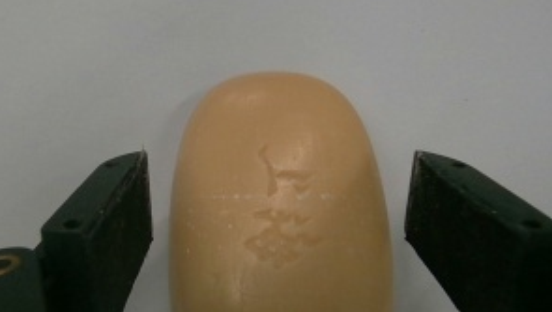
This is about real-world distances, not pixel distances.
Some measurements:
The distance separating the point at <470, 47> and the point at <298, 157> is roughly 92mm.
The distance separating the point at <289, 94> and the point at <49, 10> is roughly 107mm.
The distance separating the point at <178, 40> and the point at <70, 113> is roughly 48mm.
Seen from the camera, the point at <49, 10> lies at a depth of 152mm.
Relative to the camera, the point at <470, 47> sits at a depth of 158mm.
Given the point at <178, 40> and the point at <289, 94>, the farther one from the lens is the point at <178, 40>.
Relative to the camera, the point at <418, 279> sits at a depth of 123mm.
